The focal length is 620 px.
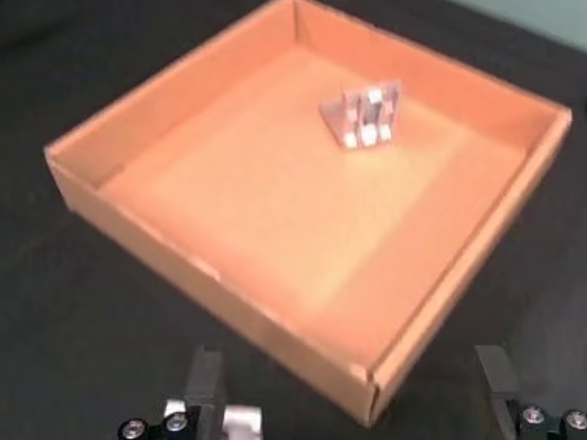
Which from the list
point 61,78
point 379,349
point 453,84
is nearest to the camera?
point 379,349

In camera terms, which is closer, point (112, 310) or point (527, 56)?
point (112, 310)

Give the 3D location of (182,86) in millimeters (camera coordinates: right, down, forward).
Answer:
(-66, -80, 362)

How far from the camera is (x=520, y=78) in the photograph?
41.7cm

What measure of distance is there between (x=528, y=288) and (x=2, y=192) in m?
0.29

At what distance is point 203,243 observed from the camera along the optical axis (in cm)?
32.2

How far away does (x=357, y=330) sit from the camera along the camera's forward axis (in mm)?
293

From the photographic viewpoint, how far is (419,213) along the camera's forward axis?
0.34 m

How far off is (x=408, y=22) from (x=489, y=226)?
0.23m

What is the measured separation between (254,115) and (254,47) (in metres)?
0.05

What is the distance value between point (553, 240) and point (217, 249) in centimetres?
18.0

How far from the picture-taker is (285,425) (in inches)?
10.50

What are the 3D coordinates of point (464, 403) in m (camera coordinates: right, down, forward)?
(0.075, 0.080, 0.274)

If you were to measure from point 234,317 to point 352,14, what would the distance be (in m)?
0.28

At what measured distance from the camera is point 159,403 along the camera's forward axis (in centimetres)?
27.1

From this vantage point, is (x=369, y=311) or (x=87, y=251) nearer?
(x=369, y=311)

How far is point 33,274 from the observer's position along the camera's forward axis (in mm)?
311

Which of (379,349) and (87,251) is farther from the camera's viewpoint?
(87,251)

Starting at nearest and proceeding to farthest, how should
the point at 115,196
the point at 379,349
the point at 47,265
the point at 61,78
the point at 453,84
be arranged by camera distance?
the point at 379,349, the point at 47,265, the point at 115,196, the point at 453,84, the point at 61,78

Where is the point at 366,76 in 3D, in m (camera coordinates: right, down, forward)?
(0.050, -0.098, 0.410)

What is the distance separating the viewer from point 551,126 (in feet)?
1.13

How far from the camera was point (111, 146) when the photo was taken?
0.34 meters

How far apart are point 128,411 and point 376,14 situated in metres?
0.34
